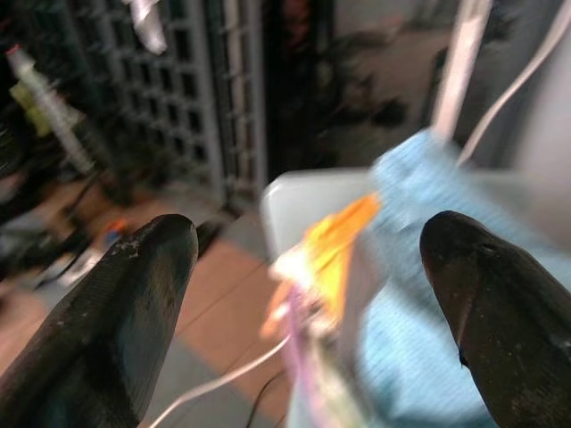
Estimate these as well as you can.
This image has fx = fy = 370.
* **point (x=525, y=283)-point (x=235, y=391) closer to camera:** point (x=525, y=283)
* **point (x=297, y=204) depth estimate:** 0.506m
* **measured distance point (x=525, y=283) to point (x=235, y=391):** 0.948m
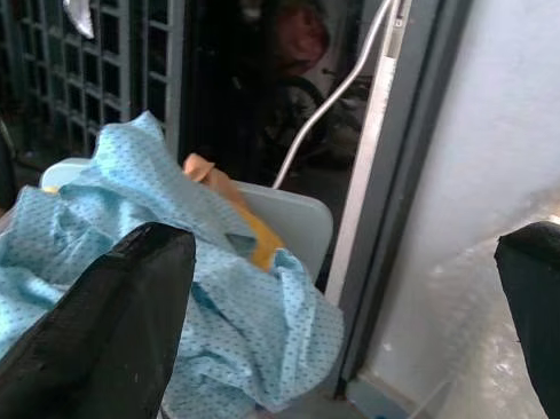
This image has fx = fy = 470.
* **point (x=160, y=186)-point (x=308, y=290) closer to camera:** point (x=308, y=290)
* **point (x=137, y=307) depth estimate:** 0.073m
* **measured distance point (x=308, y=290) to point (x=73, y=211):** 0.198m
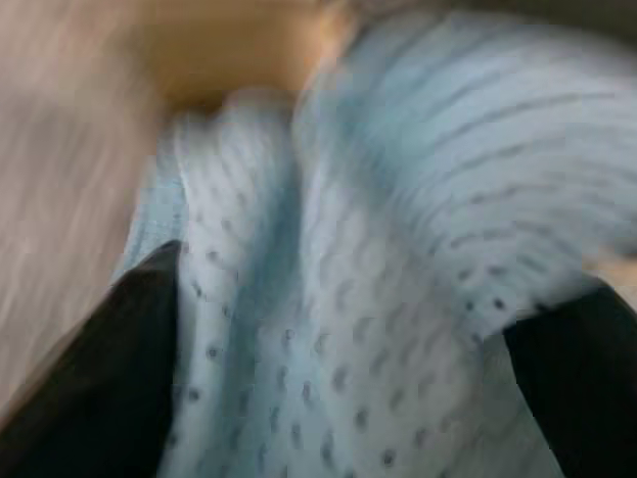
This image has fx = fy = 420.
* **point (x=551, y=211) depth estimate:** 0.067m
* **measured distance point (x=554, y=76) to point (x=263, y=395):** 0.076m
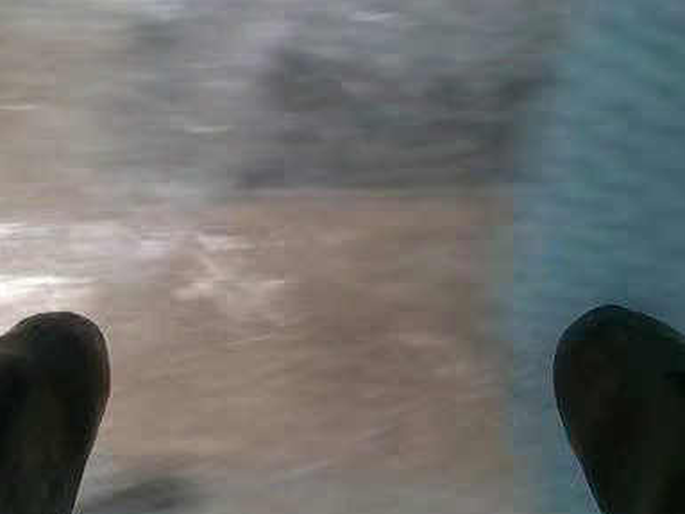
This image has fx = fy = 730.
* **point (x=265, y=282) depth estimate:** 0.127m
* **measured distance point (x=219, y=348) to point (x=183, y=0):** 0.066m
